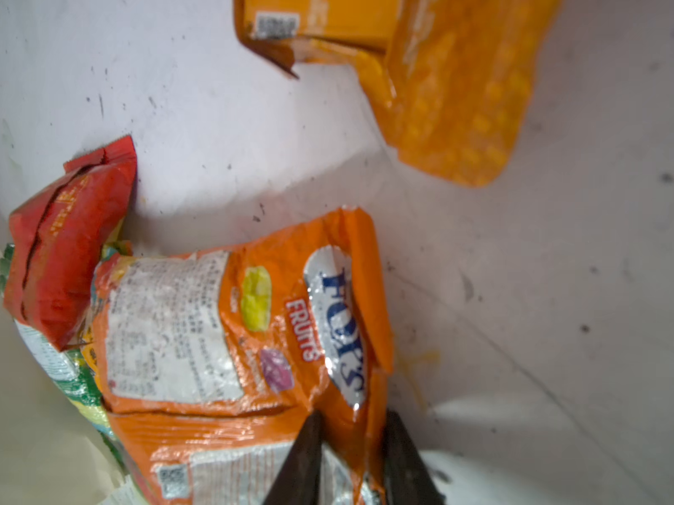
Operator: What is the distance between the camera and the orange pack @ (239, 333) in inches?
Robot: about 3.3 inches
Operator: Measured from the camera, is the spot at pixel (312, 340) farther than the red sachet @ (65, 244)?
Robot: nope
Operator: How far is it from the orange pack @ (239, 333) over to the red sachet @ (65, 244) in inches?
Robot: about 4.2 inches
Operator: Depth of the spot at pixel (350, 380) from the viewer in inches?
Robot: about 2.9 inches
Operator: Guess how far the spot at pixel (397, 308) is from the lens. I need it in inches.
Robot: about 3.3 inches
